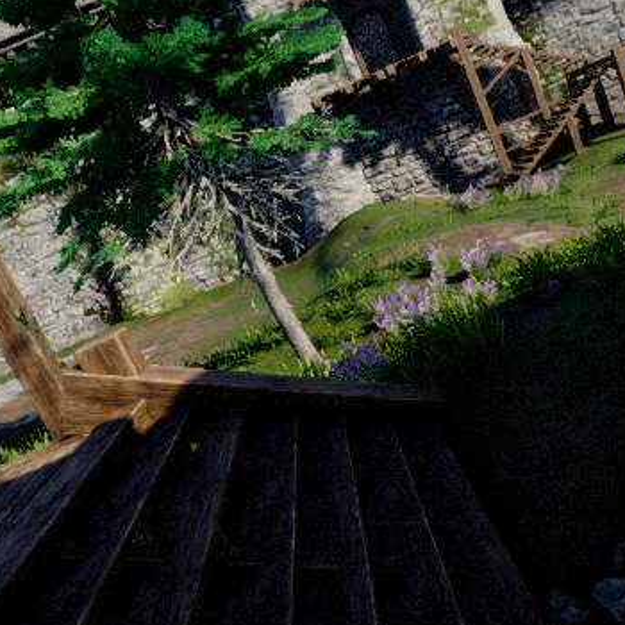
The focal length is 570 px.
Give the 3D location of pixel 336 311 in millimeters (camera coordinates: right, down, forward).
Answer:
(546, -52, 11851)

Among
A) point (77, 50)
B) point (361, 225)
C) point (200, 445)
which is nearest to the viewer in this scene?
point (200, 445)

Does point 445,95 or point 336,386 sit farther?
point 445,95

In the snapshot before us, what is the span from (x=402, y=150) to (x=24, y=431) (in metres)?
17.5

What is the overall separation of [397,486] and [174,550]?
1.46 meters

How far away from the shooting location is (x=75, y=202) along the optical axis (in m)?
8.86

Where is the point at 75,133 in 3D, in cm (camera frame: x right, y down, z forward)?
(-345, -268, 862)

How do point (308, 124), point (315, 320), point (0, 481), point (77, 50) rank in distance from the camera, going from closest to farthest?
point (0, 481), point (308, 124), point (77, 50), point (315, 320)

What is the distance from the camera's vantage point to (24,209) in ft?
90.9

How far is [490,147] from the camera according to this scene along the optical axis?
23628 millimetres

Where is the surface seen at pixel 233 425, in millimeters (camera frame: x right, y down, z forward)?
(-568, 827, 4369)

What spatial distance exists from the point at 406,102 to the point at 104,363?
74.1 feet

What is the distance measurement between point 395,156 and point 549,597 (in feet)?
77.0

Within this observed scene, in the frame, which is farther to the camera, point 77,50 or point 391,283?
point 391,283

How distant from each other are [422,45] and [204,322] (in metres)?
14.6

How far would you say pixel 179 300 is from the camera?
27.8 meters

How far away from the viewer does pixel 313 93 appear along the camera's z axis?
23732 millimetres

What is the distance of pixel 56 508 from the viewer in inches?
128

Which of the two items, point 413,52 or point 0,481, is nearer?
point 0,481

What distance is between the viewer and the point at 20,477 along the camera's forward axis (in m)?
4.56

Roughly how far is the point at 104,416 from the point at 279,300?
4.16 m

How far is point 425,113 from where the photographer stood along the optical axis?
79.6 feet

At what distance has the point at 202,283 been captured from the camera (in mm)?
28532
